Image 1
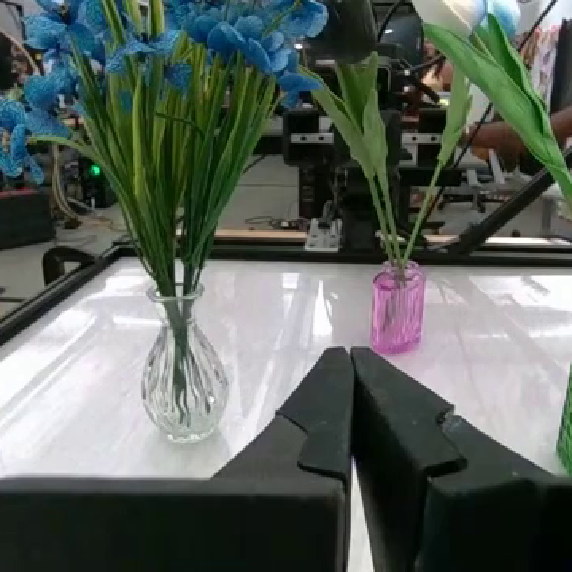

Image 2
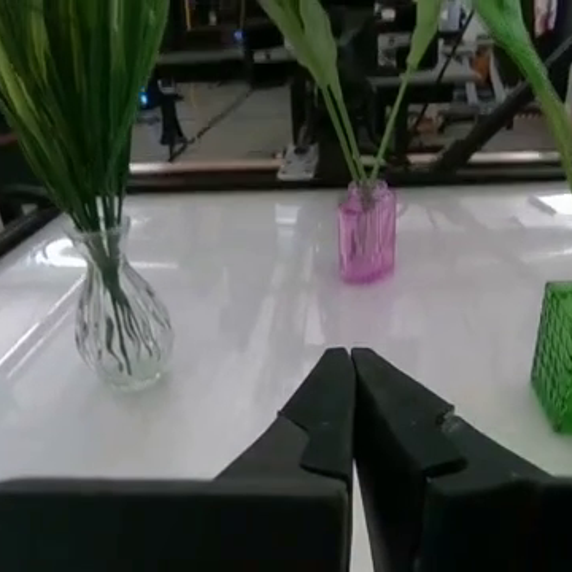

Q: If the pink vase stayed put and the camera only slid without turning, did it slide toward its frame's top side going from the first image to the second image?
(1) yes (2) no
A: 2
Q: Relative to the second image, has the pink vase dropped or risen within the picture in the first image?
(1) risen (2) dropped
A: 2
